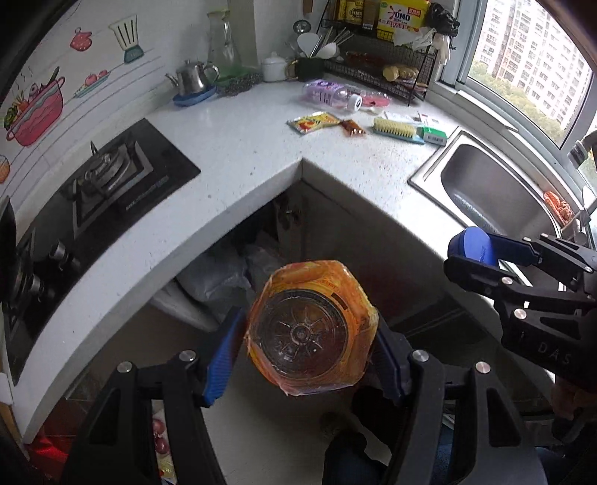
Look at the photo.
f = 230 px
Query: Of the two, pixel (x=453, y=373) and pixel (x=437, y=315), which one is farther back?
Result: pixel (x=437, y=315)
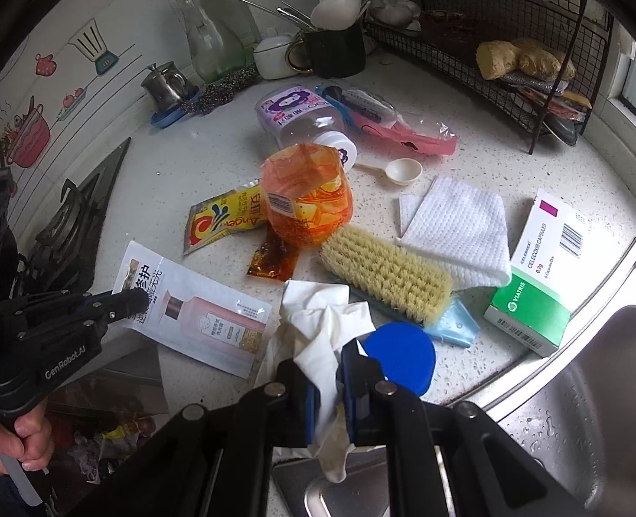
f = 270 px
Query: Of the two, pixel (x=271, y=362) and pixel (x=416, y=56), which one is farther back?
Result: pixel (x=416, y=56)
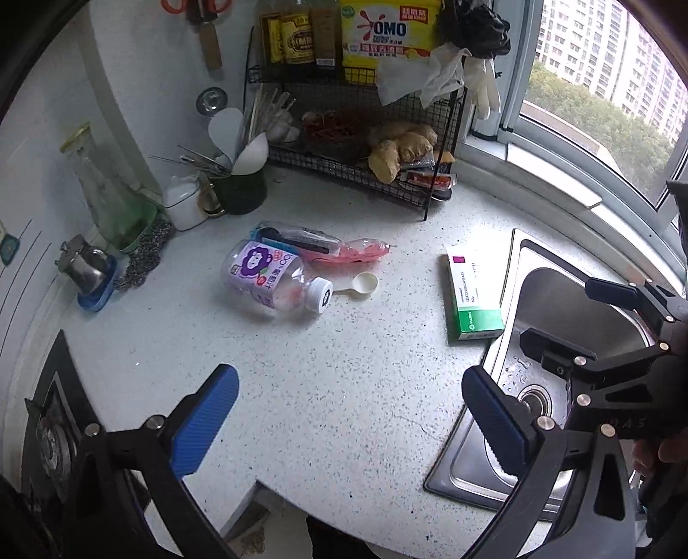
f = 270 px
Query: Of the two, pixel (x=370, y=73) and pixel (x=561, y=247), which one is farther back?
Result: pixel (x=561, y=247)
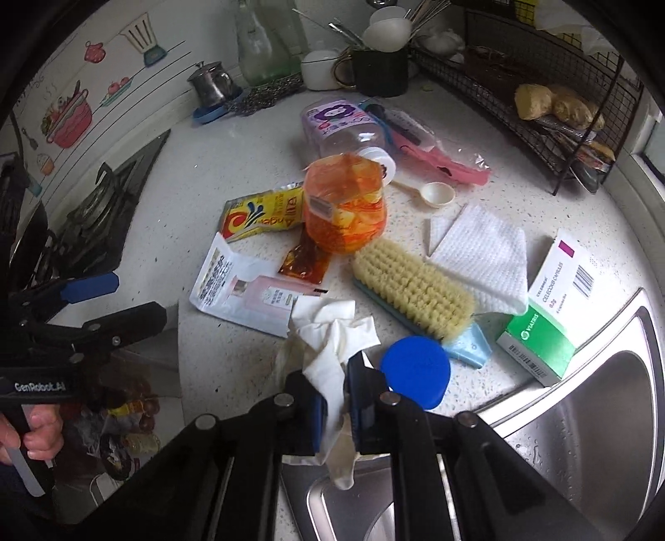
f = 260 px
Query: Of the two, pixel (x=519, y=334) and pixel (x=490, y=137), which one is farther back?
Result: pixel (x=490, y=137)
